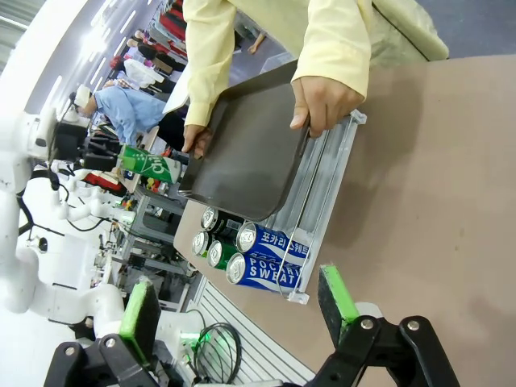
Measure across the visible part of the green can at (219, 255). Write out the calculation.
Real size: about 5.1 cm
Opposite edges: (214, 267), (226, 243)
Size in the image = sqrt((226 - 214)^2 + (267 - 243)^2) = 27 px
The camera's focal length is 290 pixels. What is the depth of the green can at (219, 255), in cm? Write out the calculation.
Distance from the camera = focal length * real size / size in the image = 290 * 5.1 / 27 = 54.8 cm
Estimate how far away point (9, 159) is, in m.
0.413
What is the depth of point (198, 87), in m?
0.665
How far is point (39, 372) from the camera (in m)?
1.682
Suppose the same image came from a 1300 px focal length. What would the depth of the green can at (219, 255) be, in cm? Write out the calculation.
Distance from the camera = focal length * real size / size in the image = 1300 * 5.1 / 27 = 245.6 cm
